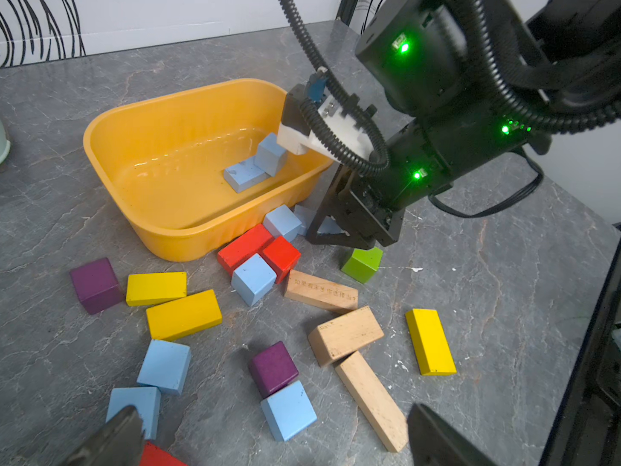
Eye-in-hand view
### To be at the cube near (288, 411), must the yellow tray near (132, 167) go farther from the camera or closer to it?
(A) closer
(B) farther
A

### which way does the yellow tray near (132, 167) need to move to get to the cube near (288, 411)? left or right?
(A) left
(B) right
B

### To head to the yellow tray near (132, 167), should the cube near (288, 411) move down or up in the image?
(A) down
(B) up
B

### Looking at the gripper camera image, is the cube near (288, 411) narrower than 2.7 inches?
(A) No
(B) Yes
B

